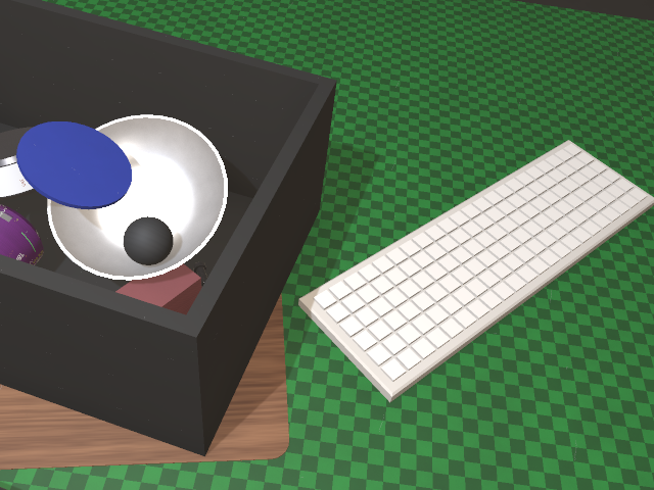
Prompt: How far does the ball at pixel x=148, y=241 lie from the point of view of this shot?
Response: ~57.5 cm.

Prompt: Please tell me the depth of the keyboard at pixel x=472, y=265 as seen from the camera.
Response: ~68.8 cm.

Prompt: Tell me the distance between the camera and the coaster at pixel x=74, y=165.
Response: ~56.8 cm.

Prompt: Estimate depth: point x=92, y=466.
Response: ~52.9 cm.

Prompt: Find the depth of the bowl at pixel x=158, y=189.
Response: ~64.0 cm.

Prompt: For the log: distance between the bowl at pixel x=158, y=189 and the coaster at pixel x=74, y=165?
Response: ~9.0 cm.

